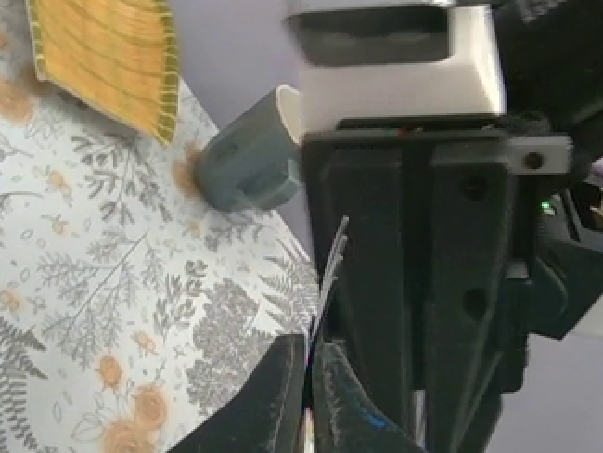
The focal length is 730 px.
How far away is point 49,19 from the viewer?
0.581 meters

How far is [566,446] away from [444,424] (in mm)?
749

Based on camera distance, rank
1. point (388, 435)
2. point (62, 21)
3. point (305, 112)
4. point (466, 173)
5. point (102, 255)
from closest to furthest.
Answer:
point (388, 435), point (466, 173), point (305, 112), point (102, 255), point (62, 21)

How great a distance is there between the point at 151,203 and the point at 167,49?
168 mm

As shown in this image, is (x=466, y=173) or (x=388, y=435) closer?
(x=388, y=435)

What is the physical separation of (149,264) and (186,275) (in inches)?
1.62

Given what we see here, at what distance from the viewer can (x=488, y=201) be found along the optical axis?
7.75 inches

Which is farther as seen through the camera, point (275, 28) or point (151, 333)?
point (275, 28)

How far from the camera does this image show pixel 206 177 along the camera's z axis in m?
0.670

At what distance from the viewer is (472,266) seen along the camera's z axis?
0.660 ft

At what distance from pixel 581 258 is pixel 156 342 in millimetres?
323

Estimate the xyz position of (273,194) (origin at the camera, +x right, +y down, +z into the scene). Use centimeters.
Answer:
(-2.4, -2.8, 64.2)

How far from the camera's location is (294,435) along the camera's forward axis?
0.308 feet

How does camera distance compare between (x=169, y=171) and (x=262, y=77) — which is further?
(x=262, y=77)

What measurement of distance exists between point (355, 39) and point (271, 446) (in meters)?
0.133

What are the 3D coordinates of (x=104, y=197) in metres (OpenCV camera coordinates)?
(-0.150, -0.021, 0.561)

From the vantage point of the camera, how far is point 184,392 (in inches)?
20.76

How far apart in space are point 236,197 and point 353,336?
464 mm

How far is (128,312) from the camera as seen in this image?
0.520 m

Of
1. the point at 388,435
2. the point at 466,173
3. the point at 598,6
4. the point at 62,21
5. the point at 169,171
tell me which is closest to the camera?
the point at 388,435

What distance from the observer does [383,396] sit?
0.673 ft

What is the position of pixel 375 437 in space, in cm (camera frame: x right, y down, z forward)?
(1.0, 2.7, 9.2)

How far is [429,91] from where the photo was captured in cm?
21.1
